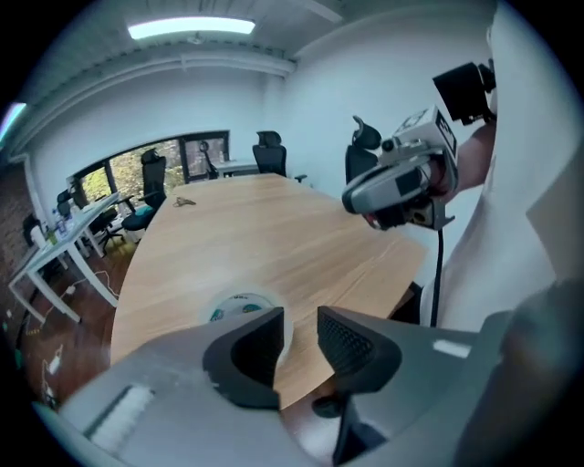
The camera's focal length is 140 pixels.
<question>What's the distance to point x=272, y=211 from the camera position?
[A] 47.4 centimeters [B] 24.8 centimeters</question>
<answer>[A]</answer>
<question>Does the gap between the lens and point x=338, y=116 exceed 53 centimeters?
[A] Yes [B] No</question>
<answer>[A]</answer>
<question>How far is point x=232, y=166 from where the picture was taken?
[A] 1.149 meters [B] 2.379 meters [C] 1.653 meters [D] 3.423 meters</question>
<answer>[C]</answer>
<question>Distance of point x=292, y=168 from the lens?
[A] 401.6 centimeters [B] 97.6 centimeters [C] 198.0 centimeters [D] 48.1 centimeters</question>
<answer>[C]</answer>
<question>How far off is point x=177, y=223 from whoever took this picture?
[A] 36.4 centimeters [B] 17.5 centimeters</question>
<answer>[A]</answer>
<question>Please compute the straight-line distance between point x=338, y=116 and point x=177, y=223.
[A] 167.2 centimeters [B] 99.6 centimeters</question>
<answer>[A]</answer>
